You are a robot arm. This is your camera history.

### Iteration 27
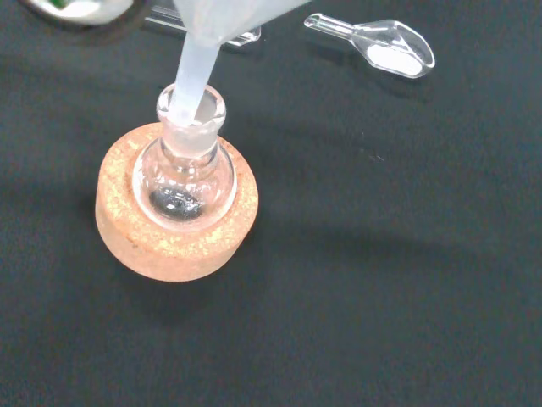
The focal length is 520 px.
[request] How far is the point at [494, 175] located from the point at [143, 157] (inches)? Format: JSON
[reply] {"estimate_in": 10.5}
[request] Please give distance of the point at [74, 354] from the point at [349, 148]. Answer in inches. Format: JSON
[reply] {"estimate_in": 8.2}
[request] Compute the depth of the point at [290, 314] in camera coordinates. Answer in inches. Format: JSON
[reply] {"estimate_in": 10.8}

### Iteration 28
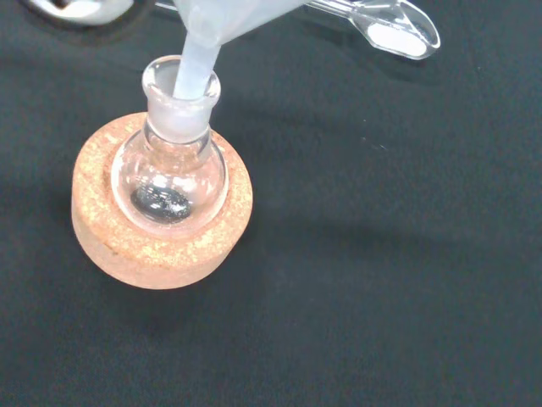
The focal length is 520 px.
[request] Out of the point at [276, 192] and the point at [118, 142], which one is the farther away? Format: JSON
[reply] {"estimate": "point at [276, 192]"}
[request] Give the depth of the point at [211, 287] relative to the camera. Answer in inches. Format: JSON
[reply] {"estimate_in": 9.7}
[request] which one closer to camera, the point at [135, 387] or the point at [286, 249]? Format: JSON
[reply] {"estimate": "point at [135, 387]"}
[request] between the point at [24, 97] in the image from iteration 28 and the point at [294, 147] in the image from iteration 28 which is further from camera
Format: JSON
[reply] {"estimate": "point at [294, 147] in the image from iteration 28"}
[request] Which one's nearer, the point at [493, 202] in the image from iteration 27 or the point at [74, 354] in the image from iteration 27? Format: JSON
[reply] {"estimate": "point at [74, 354] in the image from iteration 27"}

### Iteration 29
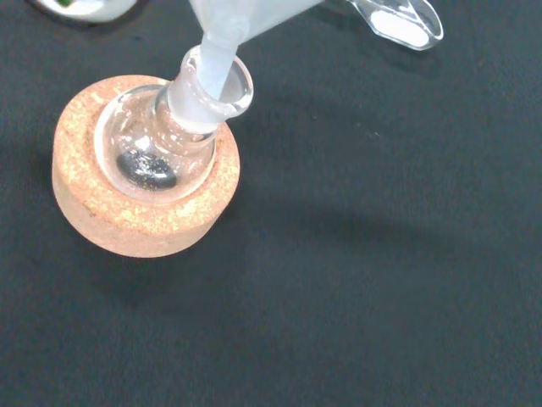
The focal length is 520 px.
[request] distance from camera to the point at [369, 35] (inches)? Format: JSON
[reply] {"estimate_in": 14.2}

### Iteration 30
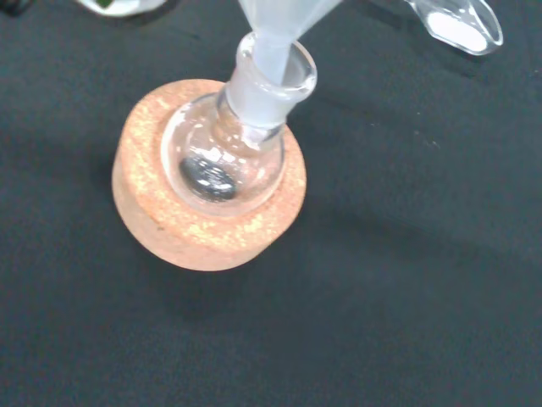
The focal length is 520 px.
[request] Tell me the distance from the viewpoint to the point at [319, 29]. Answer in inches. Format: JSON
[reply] {"estimate_in": 12.2}
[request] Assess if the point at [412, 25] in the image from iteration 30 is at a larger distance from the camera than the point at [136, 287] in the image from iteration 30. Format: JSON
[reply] {"estimate": true}
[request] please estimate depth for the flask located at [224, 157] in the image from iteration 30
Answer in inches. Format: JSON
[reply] {"estimate_in": 7.6}
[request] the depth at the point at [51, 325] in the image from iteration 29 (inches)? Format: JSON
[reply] {"estimate_in": 8.1}
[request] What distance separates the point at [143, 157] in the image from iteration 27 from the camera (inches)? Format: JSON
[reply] {"estimate_in": 9.7}
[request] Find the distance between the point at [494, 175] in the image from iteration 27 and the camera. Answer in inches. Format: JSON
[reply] {"estimate_in": 15.2}
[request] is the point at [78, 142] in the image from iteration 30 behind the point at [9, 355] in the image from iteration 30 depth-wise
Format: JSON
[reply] {"estimate": true}
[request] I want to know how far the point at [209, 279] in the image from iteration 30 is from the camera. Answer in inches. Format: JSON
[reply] {"estimate_in": 8.7}
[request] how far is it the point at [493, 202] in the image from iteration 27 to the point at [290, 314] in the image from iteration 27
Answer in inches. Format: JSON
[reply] {"estimate_in": 7.3}
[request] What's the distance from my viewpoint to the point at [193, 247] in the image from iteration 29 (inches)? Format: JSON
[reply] {"estimate_in": 9.6}
